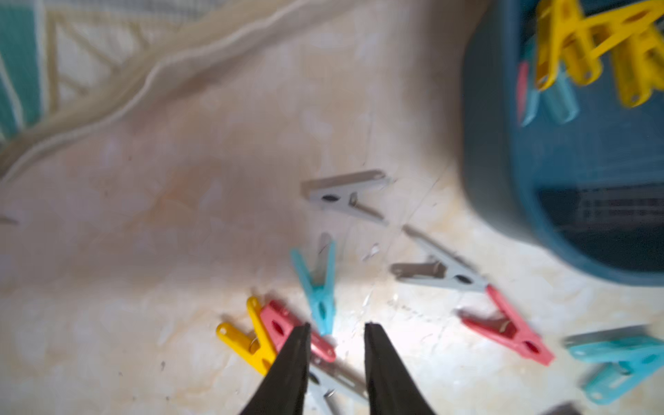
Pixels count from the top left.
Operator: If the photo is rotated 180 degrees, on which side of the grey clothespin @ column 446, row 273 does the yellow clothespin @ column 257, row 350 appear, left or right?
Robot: right
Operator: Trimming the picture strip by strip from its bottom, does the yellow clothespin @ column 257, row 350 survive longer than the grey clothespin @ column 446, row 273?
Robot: no
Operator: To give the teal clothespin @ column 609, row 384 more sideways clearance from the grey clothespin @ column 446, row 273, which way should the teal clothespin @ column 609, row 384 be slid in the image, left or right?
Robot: right
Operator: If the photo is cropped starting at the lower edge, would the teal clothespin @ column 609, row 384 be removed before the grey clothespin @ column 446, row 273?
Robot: yes
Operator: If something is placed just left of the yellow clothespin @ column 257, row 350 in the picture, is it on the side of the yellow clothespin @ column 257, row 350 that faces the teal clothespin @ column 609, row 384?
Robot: no
